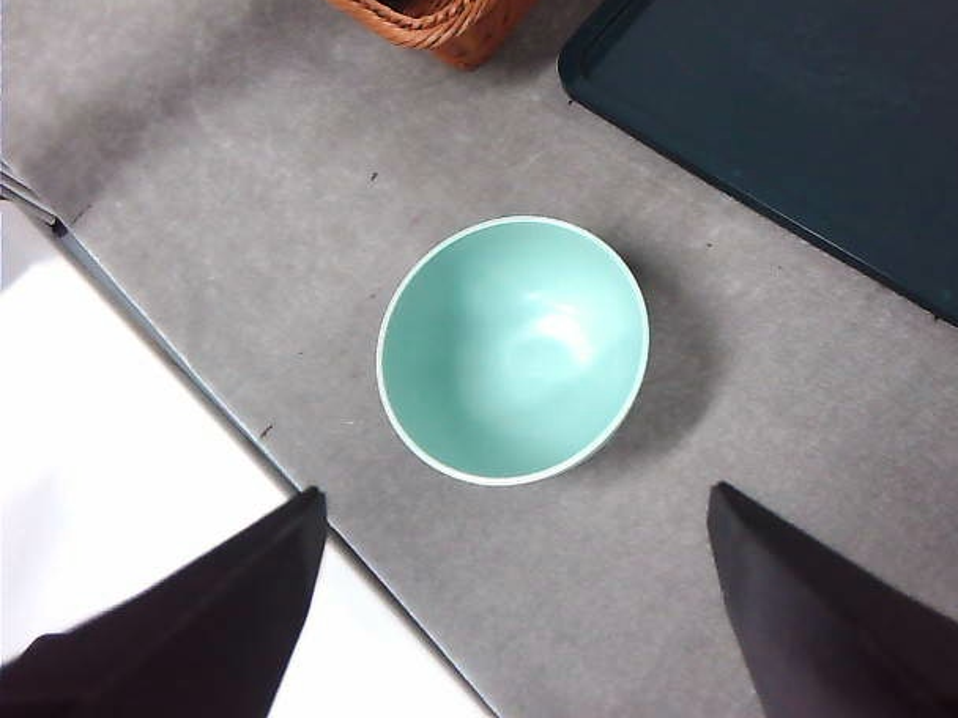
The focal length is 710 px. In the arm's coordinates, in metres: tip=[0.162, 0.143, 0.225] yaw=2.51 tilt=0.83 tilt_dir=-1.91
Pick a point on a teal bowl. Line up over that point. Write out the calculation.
Teal bowl: pixel (514, 351)
Spot straight below the gripper: (657, 594)
Error right in the picture: about -0.060 m
Error up in the picture: about 0.112 m
Picture right, in the arm's axes = (cos(yaw), sin(yaw)) = (cos(2.51), sin(2.51)) = (-0.807, 0.590)
Picture up, in the arm's axes = (-sin(yaw), cos(yaw)) = (-0.590, -0.807)
Move = error right * picture right + error up * picture up = -0.060 * (-0.807, 0.590) + 0.112 * (-0.590, -0.807) = (-0.018, -0.126) m
Target = tip + move = (0.162, 0.143) + (-0.018, -0.126) = (0.144, 0.017) m
Length of the move = sqrt((-0.018)^2 + (-0.126)^2) = 0.127 m
Lined up to begin with (within 0.02 m)? 0.127 >= 0.02, so no
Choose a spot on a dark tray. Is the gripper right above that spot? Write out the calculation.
Dark tray: pixel (818, 106)
Spot straight below the gripper: (657, 594)
Error right in the picture: about 0.097 m
Error up in the picture: about 0.228 m
Picture right, in the arm's axes = (cos(yaw), sin(yaw)) = (cos(2.51), sin(2.51)) = (-0.807, 0.590)
Picture up, in the arm's axes = (-sin(yaw), cos(yaw)) = (-0.590, -0.807)
Move = error right * picture right + error up * picture up = 0.097 * (-0.807, 0.590) + 0.228 * (-0.590, -0.807) = (-0.213, -0.127) m
Target = tip + move = (0.162, 0.143) + (-0.213, -0.127) = (-0.051, 0.016) m
Length of the move = sqrt((-0.213)^2 + (-0.127)^2) = 0.248 m
Lined up (within 0.02 m)? 0.248 >= 0.02, so no
